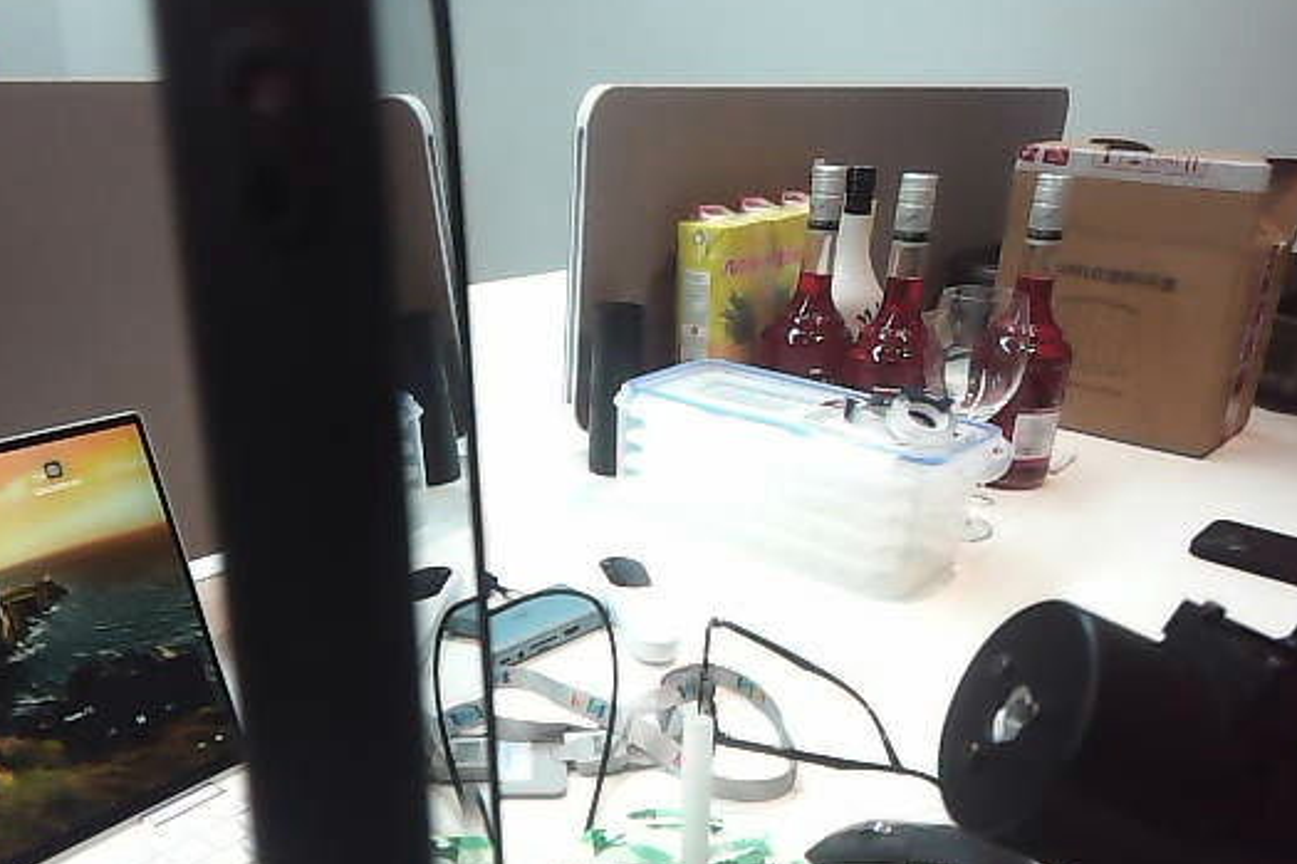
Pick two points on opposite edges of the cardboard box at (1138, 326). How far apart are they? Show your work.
Actual size: about 29.1 cm
Edge pixels: (1121, 438), (1167, 152)
Size in pixels = sqrt((1167 - 1121)^2 + (438 - 152)^2) = 290 px
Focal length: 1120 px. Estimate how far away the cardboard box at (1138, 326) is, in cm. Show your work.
Depth = focal length * actual size / size in pixels = 1120 * 29.1 / 290 = 112.4 cm
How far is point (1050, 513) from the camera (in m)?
1.01
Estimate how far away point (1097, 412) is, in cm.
122.1
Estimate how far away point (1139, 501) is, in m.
1.05
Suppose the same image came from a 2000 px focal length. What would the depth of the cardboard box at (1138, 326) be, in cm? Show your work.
Depth = focal length * actual size / size in pixels = 2000 * 29.1 / 290 = 200.7 cm
